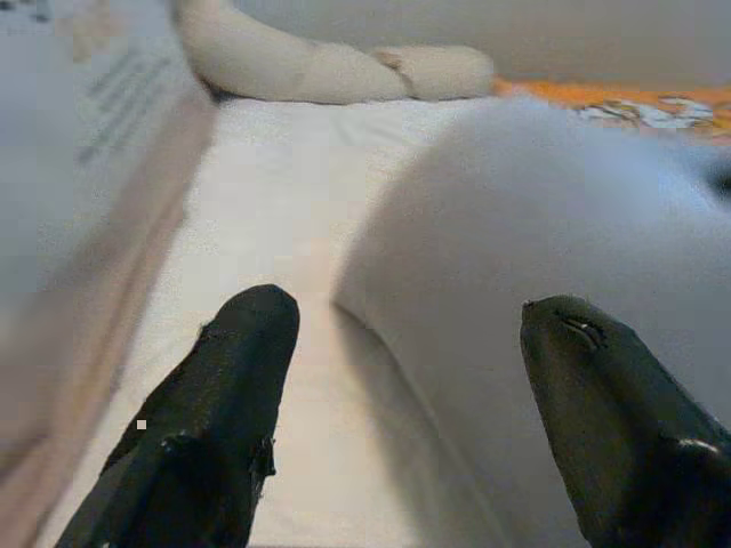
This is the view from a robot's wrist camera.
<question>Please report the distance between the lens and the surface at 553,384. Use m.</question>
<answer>The surface at 553,384 sits 0.086 meters from the camera.</answer>
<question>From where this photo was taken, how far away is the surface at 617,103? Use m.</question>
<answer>From where the picture was taken, the surface at 617,103 is about 1.144 meters away.</answer>
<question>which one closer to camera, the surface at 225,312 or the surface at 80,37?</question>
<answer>Measured from the camera, the closer of the surface at 225,312 and the surface at 80,37 is the surface at 225,312.</answer>
